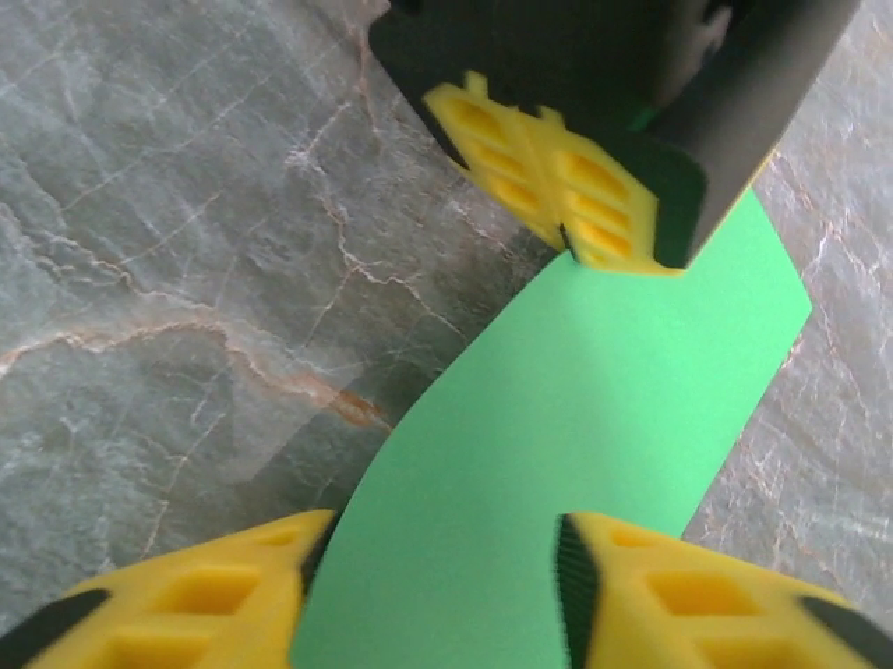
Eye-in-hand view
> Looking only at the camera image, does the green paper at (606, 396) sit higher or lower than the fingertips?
higher
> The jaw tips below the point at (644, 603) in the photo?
no
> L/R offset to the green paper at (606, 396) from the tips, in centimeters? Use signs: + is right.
3.9
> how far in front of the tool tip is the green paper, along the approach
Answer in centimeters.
4.9
